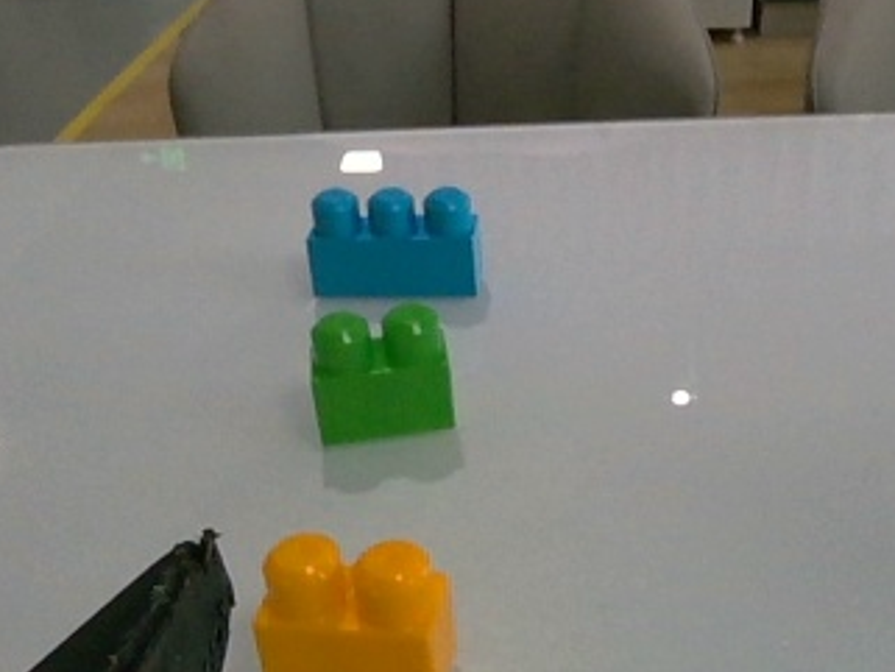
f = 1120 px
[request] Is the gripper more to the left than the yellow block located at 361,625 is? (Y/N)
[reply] N
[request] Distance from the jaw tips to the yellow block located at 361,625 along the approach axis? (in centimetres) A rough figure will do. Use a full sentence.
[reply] Depth-wise, along the approach, the yellow block located at 361,625 lies in front of the fingers by 20 cm.
